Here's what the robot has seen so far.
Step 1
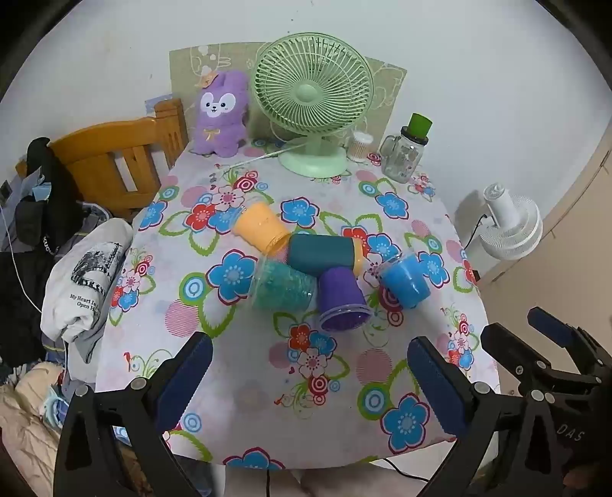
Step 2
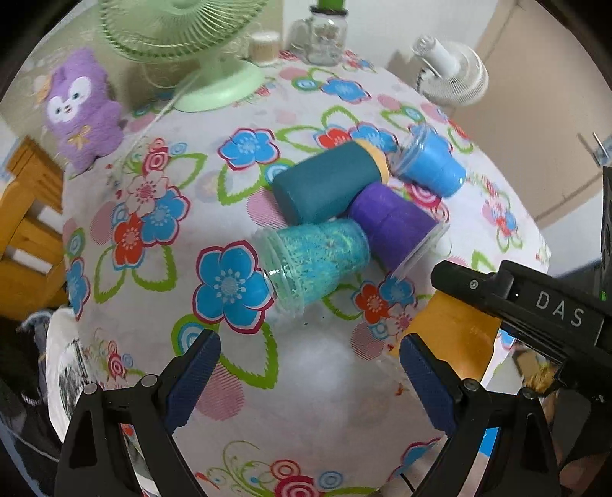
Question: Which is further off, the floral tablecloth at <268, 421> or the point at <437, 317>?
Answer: That would be the floral tablecloth at <268, 421>.

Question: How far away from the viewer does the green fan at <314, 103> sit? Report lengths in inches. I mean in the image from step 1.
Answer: That's 12.9 in.

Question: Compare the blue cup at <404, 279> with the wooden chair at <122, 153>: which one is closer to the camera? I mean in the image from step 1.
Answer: The closer one is the blue cup.

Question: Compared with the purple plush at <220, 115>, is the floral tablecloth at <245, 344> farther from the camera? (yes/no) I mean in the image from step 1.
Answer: no

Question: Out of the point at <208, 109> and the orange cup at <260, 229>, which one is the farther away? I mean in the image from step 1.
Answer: The point at <208, 109> is further.

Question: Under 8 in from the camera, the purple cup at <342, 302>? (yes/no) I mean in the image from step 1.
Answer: no

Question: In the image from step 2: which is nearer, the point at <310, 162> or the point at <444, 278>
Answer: The point at <444, 278> is nearer.

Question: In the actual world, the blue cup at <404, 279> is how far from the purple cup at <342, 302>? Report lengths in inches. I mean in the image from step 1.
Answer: 4.7 in or so.

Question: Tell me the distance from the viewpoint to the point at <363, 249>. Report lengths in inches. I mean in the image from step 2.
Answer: Close to 7.4 in.

